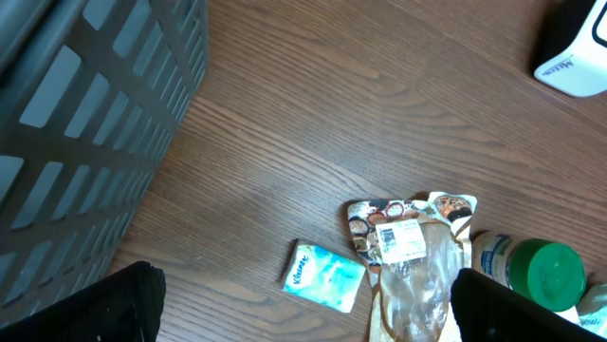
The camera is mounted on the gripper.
If the gripper were lined up over the glossy teal tissue pack but meant to reach the green-lidded jar, which way should it shift in the image, left or right?
a: left
b: right
-> b
To bring the glossy teal tissue pack into the middle of the view after focusing on the green-lidded jar, should I tell the operator to pan right or left?
a: left
b: right
-> a
